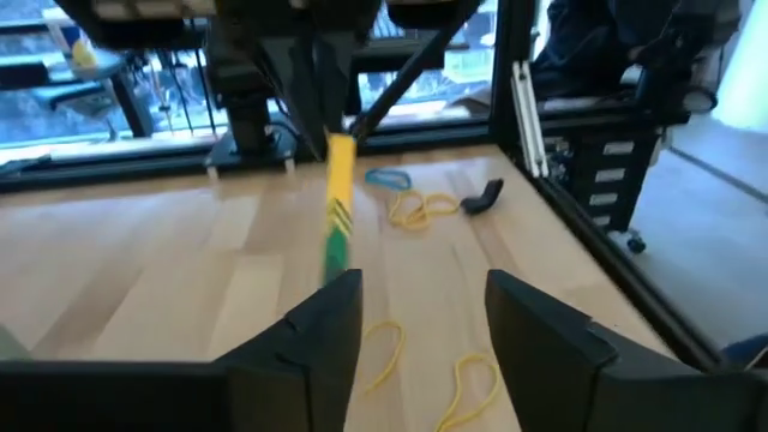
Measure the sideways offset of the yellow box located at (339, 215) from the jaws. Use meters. 0.030 meters to the left.
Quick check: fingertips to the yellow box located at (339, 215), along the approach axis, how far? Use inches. Approximately 2.0 inches.
